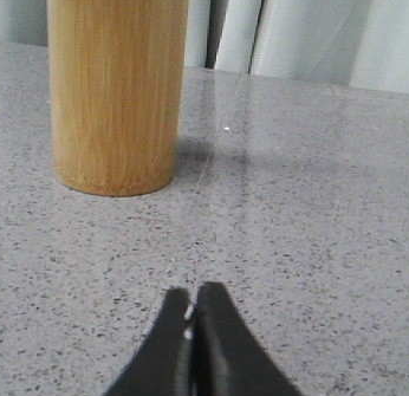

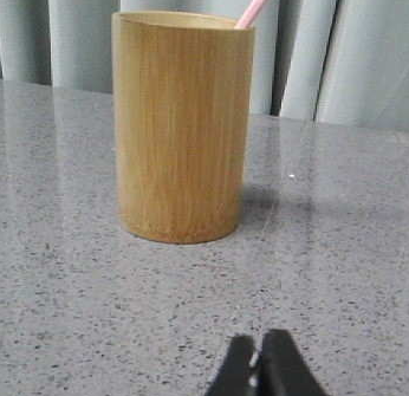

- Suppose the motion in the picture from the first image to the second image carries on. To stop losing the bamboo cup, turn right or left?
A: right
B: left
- A
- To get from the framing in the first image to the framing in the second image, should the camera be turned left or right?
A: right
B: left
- B
